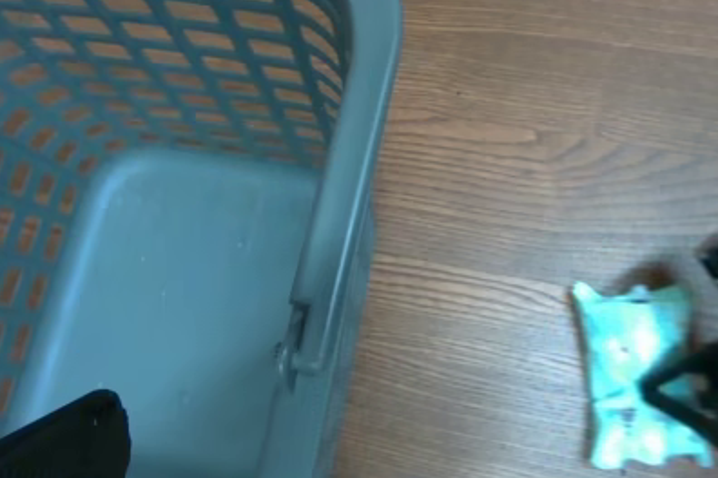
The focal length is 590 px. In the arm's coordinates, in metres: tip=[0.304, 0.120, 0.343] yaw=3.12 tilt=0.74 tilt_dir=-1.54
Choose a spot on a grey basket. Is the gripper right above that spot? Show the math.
Grey basket: at (124, 46)
Spot straight below the gripper: (449, 395)
Offset right in the image ≈ -0.177 m
Offset up in the image ≈ 0.182 m
Image right, in the arm's axes = (cos(yaw), sin(yaw)) = (cos(3.12), sin(3.12)) = (-1.000, 0.022)
Image up, in the arm's axes = (-sin(yaw), cos(yaw)) = (-0.022, -1.000)
Move = offset right × image right + offset up × image up = -0.177 × (-1.000, 0.022) + 0.182 × (-0.022, -1.000) = (0.173, -0.186) m
New position = tip + move = (0.304, 0.120) + (0.173, -0.186) = (0.477, -0.066) m
Length of the move = √(0.173² + (-0.186)²) = 0.254 m
Lined up (within 0.02 m)? 0.254 ≥ 0.02, so no
